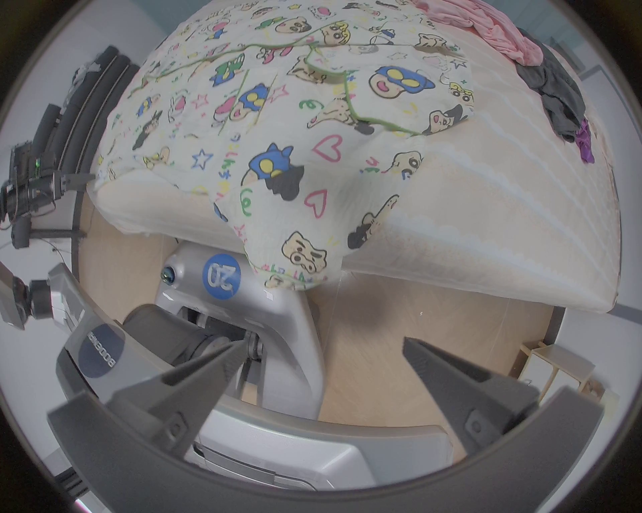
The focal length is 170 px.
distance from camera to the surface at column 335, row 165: 11.7 cm
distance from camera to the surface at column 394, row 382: 56.0 cm
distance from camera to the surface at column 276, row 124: 12.3 cm
